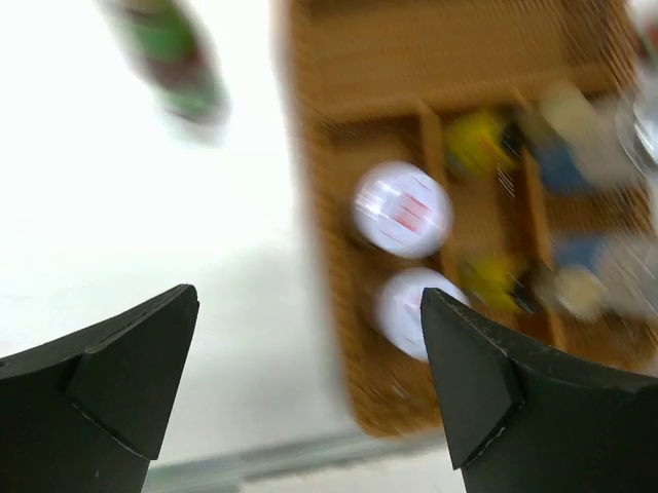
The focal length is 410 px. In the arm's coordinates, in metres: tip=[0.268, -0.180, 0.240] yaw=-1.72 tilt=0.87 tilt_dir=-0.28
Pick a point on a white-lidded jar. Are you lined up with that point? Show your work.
White-lidded jar: at (401, 207)
Going straight down, the gripper lands at: (277, 262)
Error right in the image: about 0.080 m
Error up in the image: about 0.043 m
Image right, in the arm's axes = (cos(yaw), sin(yaw)) = (cos(-1.72), sin(-1.72)) = (-0.149, -0.989)
Image up, in the arm's axes = (-sin(yaw), cos(yaw)) = (0.989, -0.149)
Move = error right * image right + error up * image up = 0.080 * (-0.149, -0.989) + 0.043 * (0.989, -0.149) = (0.031, -0.086) m
Target = tip + move = (0.268, -0.180) + (0.031, -0.086) = (0.299, -0.266) m
Distance to move = sqrt(0.031^2 + (-0.086)^2) = 0.091 m
Lined up (within 0.02 m)? 0.091 >= 0.02, so no
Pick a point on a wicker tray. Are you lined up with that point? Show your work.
Wicker tray: at (387, 69)
Going straight down, the gripper lands at: (277, 262)
Error right in the image: about 0.098 m
Error up in the image: about 0.180 m
Image right, in the arm's axes = (cos(yaw), sin(yaw)) = (cos(-1.72), sin(-1.72)) = (-0.149, -0.989)
Image up, in the arm's axes = (-sin(yaw), cos(yaw)) = (0.989, -0.149)
Move = error right * image right + error up * image up = 0.098 * (-0.149, -0.989) + 0.180 * (0.989, -0.149) = (0.163, -0.124) m
Target = tip + move = (0.268, -0.180) + (0.163, -0.124) = (0.431, -0.304) m
Distance to move = sqrt(0.163^2 + (-0.124)^2) = 0.205 m
Lined up (within 0.02 m)? 0.205 >= 0.02, so no
